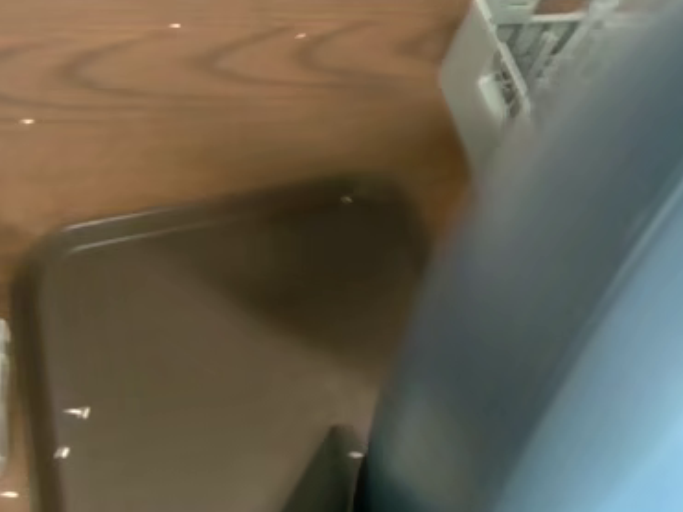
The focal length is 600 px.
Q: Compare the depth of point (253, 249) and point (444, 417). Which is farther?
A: Point (253, 249) is further away.
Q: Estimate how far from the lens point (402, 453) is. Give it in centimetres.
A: 7 cm from the camera.
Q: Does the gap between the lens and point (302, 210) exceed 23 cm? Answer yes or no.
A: yes
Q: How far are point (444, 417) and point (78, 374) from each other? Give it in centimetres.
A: 39 cm
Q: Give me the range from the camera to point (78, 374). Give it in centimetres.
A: It's about 41 cm away.
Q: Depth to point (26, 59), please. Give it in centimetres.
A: Close to 52 cm.
